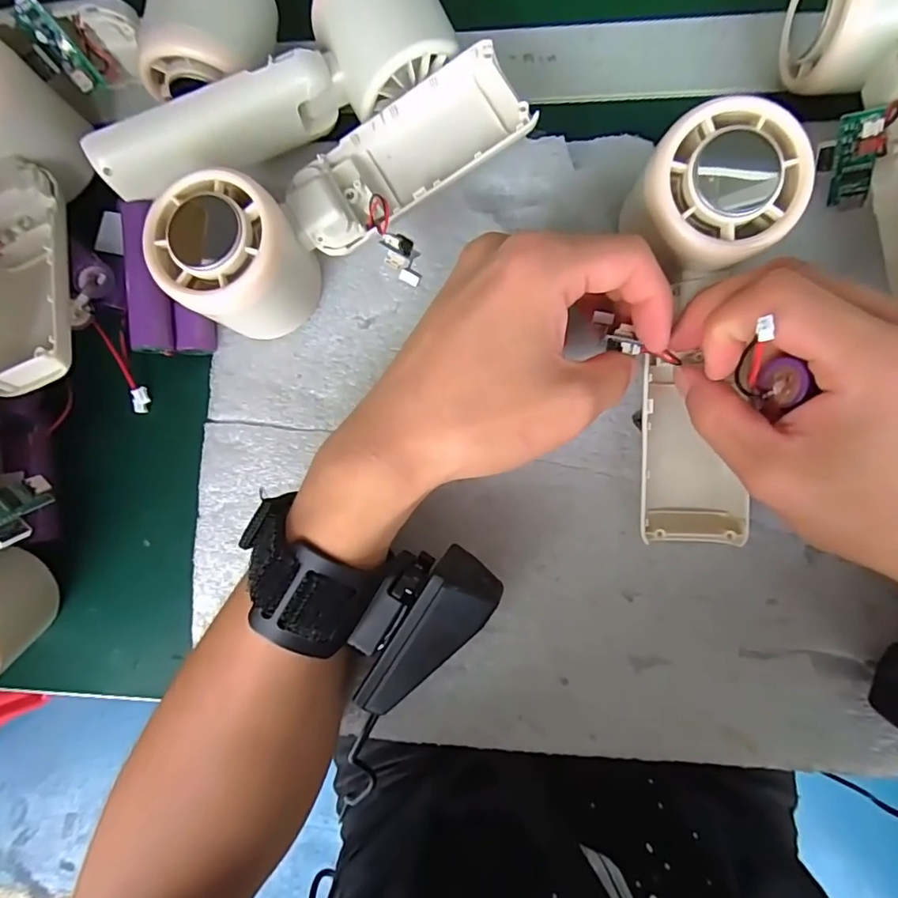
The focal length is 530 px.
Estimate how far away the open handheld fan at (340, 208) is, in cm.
22.7
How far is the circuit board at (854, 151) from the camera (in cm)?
22.2
